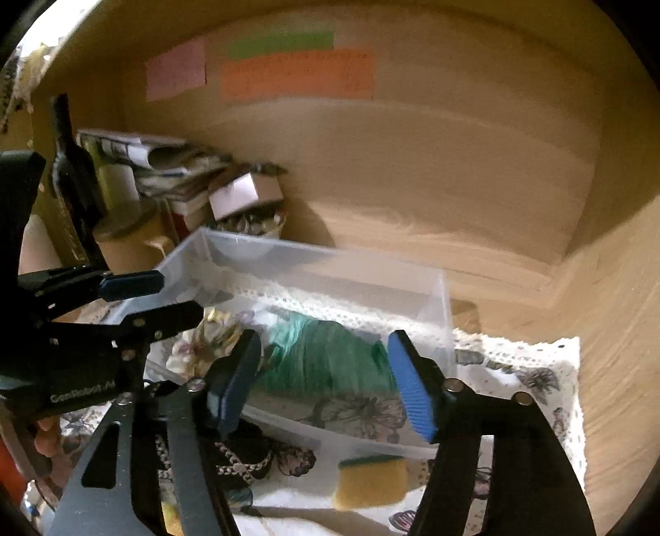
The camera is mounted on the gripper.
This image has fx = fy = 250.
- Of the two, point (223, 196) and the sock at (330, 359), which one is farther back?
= point (223, 196)
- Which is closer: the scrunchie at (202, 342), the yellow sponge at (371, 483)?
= yellow sponge
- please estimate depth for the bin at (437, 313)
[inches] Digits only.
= 7.5
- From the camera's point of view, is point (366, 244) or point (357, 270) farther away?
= point (366, 244)
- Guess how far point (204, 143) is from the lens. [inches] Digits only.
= 12.7
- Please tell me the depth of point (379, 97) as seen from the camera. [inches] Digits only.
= 9.1
